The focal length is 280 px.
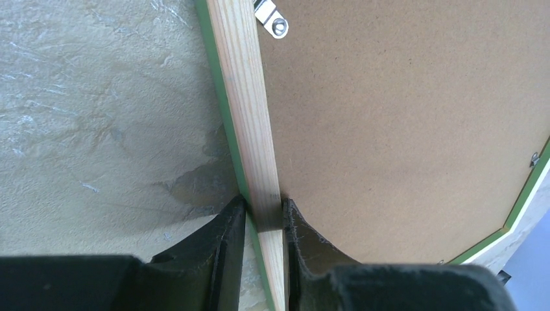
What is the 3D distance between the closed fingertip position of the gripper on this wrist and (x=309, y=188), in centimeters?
2.7

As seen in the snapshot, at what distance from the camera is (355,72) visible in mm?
132

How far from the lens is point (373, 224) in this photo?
0.205m

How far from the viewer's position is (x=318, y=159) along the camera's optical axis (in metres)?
0.148

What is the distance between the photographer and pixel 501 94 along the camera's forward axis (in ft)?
0.645

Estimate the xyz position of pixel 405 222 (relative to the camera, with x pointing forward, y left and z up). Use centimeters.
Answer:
(22.6, -10.2, -5.3)

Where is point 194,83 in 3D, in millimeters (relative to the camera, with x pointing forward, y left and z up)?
(111, 34, 30)

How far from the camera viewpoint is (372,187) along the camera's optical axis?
0.597ft

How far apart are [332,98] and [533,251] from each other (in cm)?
67.9

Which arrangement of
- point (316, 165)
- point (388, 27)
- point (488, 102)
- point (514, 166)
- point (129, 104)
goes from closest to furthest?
point (129, 104), point (388, 27), point (316, 165), point (488, 102), point (514, 166)

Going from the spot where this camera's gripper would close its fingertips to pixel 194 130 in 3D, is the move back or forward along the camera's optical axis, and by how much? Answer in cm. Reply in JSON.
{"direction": "back", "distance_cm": 2.8}

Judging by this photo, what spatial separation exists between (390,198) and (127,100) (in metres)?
0.173

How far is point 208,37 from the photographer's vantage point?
99 mm

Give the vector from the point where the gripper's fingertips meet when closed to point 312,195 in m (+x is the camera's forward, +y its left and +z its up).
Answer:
(0.012, -0.027, 0.003)

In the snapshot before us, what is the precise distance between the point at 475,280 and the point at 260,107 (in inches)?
3.72

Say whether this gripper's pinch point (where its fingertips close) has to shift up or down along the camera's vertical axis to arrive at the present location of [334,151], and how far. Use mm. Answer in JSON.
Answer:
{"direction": "up", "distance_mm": 28}

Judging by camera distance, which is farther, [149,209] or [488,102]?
[488,102]

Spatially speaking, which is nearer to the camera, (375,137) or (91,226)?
(91,226)

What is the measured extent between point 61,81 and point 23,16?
0.063 ft

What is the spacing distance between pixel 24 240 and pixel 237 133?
0.094 m

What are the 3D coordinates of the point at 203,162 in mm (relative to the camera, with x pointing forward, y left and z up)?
(129, 35, -2)

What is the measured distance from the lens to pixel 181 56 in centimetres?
10.4

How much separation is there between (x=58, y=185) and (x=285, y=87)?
0.098 m

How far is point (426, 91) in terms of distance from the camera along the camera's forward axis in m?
0.160

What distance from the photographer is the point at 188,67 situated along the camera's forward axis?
10.7 cm

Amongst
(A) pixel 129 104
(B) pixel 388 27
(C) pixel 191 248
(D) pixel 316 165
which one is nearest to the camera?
(C) pixel 191 248
